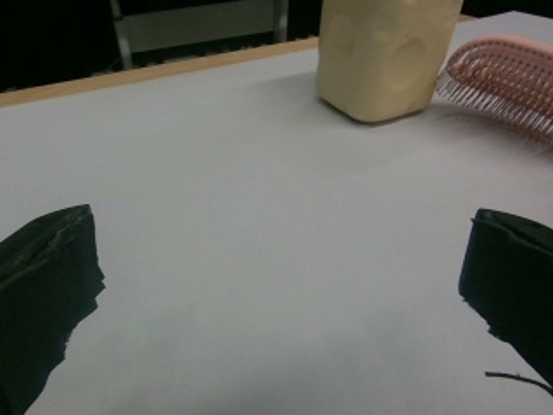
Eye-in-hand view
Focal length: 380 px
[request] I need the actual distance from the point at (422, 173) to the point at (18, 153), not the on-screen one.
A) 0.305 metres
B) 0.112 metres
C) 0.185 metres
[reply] A) 0.305 metres
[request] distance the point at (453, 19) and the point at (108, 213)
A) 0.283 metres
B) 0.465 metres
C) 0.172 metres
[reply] A) 0.283 metres
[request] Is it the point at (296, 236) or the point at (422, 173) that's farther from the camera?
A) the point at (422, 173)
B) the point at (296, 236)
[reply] A) the point at (422, 173)
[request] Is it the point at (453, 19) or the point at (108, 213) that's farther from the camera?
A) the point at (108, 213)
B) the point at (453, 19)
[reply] B) the point at (453, 19)
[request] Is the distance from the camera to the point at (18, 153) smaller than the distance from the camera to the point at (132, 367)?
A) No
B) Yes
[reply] A) No
